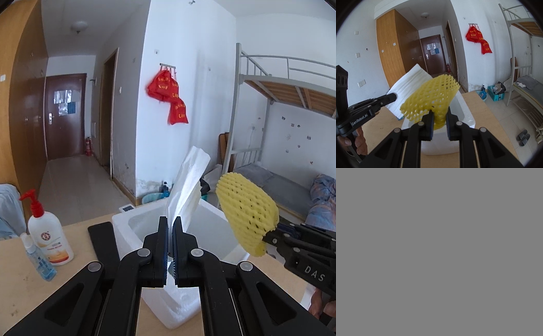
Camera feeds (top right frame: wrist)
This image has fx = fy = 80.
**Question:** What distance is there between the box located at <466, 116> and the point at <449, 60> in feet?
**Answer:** Somewhere around 12.4 ft.

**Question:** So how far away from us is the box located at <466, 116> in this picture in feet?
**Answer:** 0.5 ft from the camera.

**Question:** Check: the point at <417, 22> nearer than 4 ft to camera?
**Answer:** nope

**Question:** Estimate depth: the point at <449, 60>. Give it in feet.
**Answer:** About 12.0 ft.

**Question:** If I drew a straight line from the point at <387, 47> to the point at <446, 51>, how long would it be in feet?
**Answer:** Approximately 9.6 ft.

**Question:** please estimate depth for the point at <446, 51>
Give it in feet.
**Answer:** Roughly 11.9 ft from the viewpoint.

